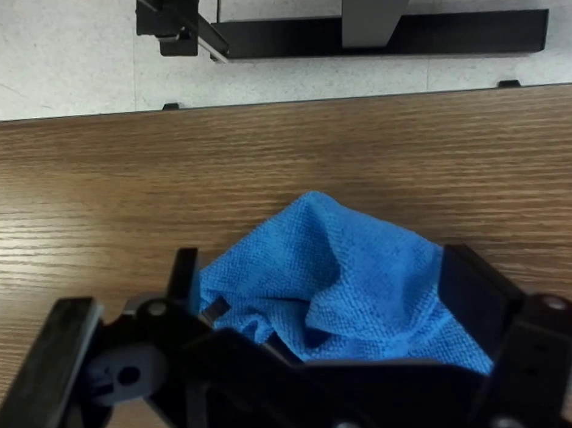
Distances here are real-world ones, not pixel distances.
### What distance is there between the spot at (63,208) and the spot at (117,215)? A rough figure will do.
4 cm

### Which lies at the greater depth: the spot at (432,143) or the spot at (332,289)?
The spot at (432,143)

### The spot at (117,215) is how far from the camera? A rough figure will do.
27 cm

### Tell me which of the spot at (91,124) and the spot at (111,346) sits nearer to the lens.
The spot at (111,346)

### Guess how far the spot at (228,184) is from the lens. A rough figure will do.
26 cm

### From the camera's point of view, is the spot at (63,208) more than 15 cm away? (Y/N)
Y

